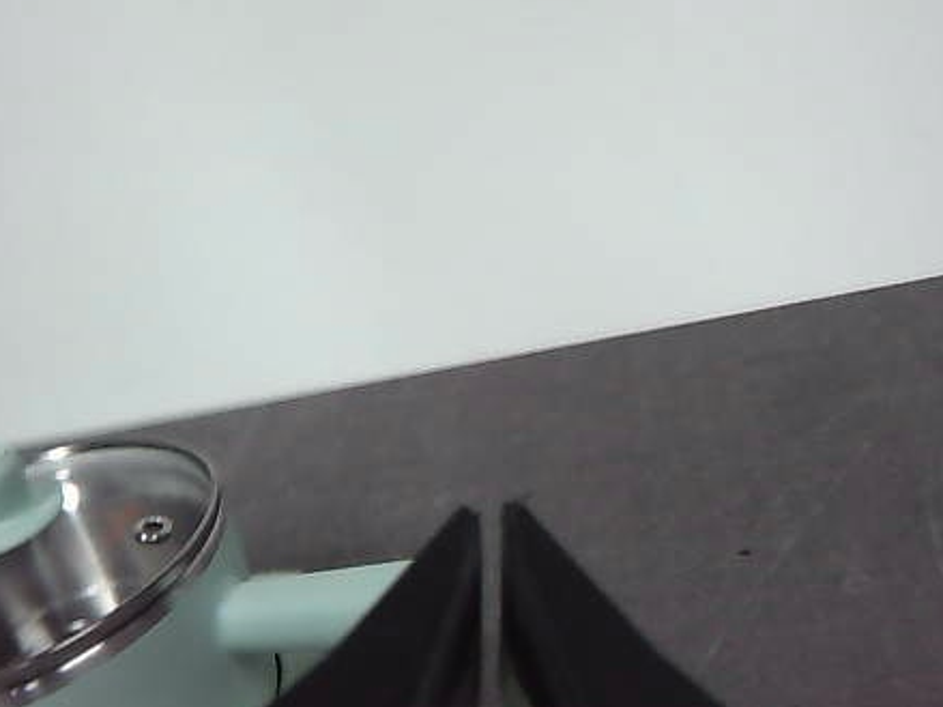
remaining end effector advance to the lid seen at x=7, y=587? Looking down the gripper's axis, the fingertips are behind the lid seen at x=7, y=587 by 0.216 meters.
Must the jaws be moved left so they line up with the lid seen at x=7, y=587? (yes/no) yes
